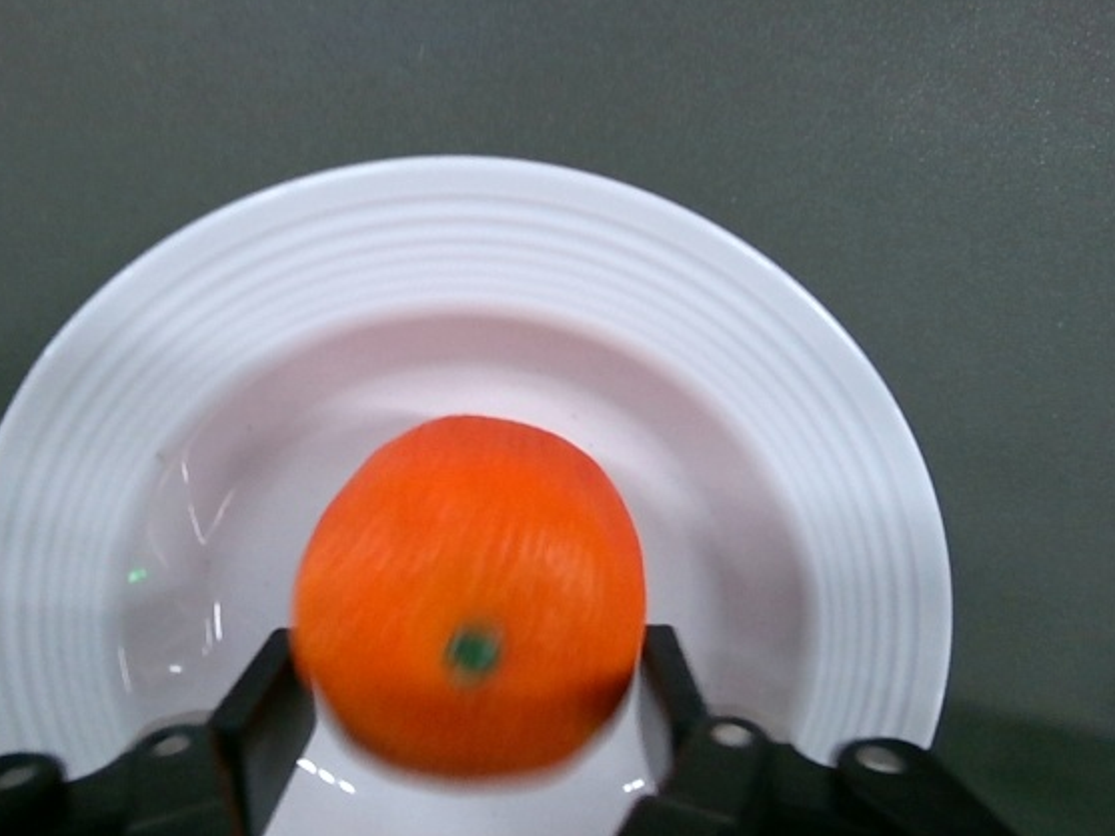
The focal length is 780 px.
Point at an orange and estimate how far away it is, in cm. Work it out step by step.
Pixel: (467, 597)
Edge pixels: (467, 417), (467, 775)
Apparent span = 775 - 417 = 358 px
Actual span ~ 6.0 cm
Depth = focal length * actual span / apparent span = 780 * 6.0 / 358 = 13.1 cm
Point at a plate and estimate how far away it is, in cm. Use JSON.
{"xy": [179, 441], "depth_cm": 17.4}
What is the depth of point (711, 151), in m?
0.179
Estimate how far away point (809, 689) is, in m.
0.188
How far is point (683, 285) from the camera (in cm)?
16.7
